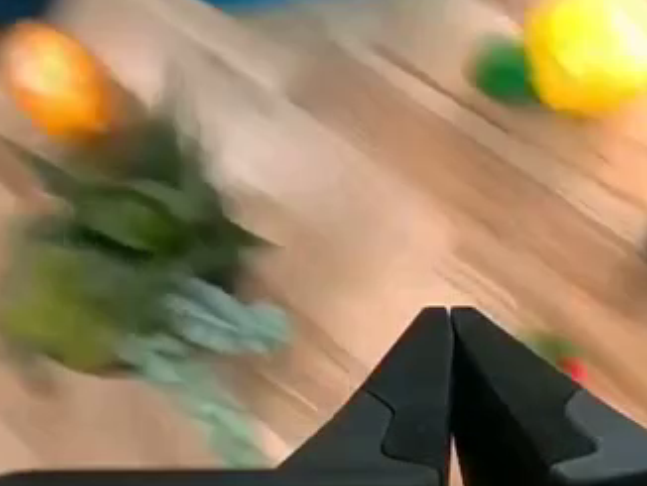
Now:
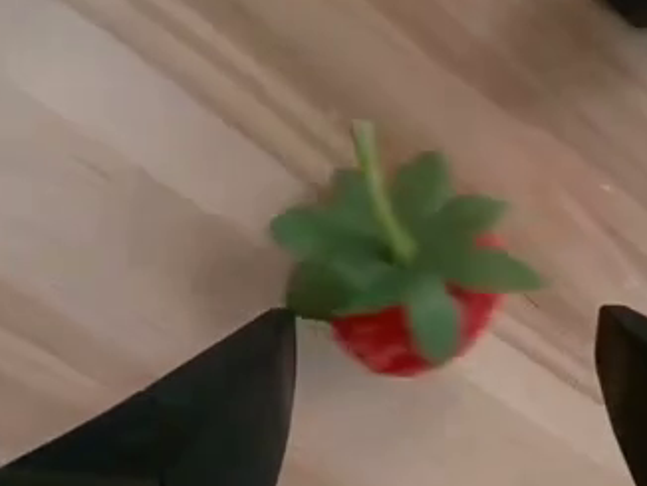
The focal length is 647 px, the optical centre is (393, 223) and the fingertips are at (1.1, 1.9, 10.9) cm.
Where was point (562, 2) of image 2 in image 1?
[637, 266]
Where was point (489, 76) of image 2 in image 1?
[608, 297]
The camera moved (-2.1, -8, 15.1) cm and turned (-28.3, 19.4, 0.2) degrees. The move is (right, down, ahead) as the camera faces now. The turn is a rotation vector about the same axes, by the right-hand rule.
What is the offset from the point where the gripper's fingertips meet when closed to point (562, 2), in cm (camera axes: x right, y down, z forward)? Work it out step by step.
Same point in image 1: (637, 266)
Lens distortion: small
Corrected for the turn = (637, 266) rotated by (28.3, -19.4, -0.2) degrees = (414, -67)
Shift in x = 414 - 562 = -148 px
Pixels from centre = 414 - 393 = 21 px
Depth = (focal length · move right - pixels from centre · move ahead) / shift = (647 · (-2.1) - 21 · 15.1) / (-148) = (-1358.7 - 317.1) / (-148) = -1675.8 / (-148) = 11.3 cm
Right of the camera = (x - centre x) · depth / focal length = (562 - 393) · 11.3 / 647 = 3.0 cm
Down from the camera = (y - centre y) · depth / focal length = (2 - 223) · 11.3 / 647 = -3.9 cm
Offset = (right, down, depth) - fingertips = (3.0, -3.9, 11.3) - (1.1, 1.9, 10.9) = (1.9, -5.8, 0.4) cm
Between the fingers? no
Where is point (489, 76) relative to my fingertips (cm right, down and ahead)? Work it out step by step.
Same point in image 1: (608, 297)
Lens distortion: small
Corrected for the turn = (608, 297) rotated by (28.3, -19.4, -0.2) degrees = (383, -34)
Shift in y = -34 - 76 = -110 px
Pixels from centre = -34 - 223 = -257 px
Depth = (focal length · move down - pixels from centre · move ahead) / shift = (647 · (-8) - (-257) · 15.1) / (-110) = (-5176 - (-3880.7)) / (-110) = -1295.3 / (-110) = 11.8 cm
Right of the camera = (x - centre x) · depth / focal length = (489 - 393) · 11.8 / 647 = 1.8 cm
Down from the camera = (y - centre y) · depth / focal length = (76 - 223) · 11.8 / 647 = -2.7 cm
Offset = (right, down, depth) - fingertips = (1.8, -2.7, 11.8) - (1.1, 1.9, 10.9) = (0.7, -4.6, 0.9) cm
Between the fingers? no
